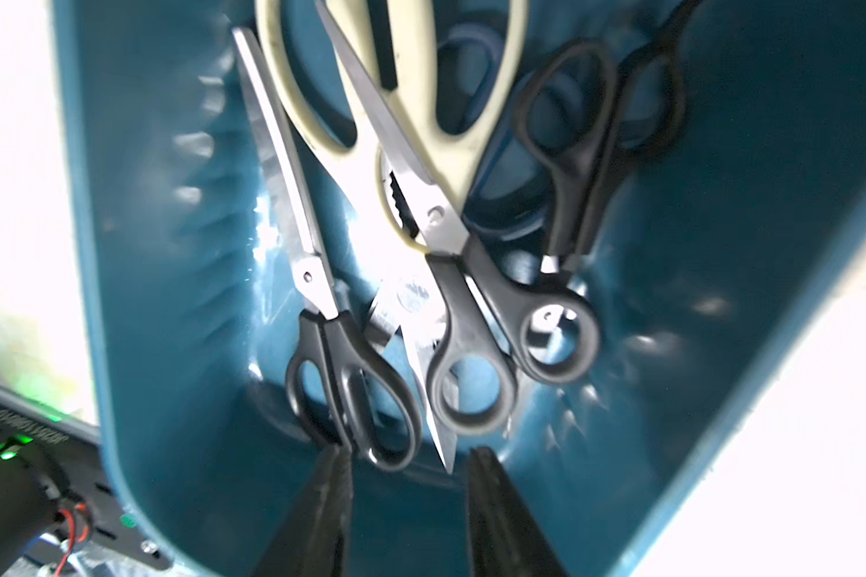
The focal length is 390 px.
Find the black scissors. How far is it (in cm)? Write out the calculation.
Position in the image: (591, 166)
Edges: (544, 66), (660, 155)
Size in pixels = √((660 − 544)² + (155 − 66)²) = 146 px
True size ≈ 4.5 cm
Distance from the camera = focal length × true size ÷ size in pixels = 390 × 4.5 ÷ 146 = 12.0 cm
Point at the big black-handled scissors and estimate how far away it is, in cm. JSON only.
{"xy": [335, 348], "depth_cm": 15.2}
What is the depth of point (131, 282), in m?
0.11
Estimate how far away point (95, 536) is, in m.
0.24
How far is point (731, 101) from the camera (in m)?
0.10
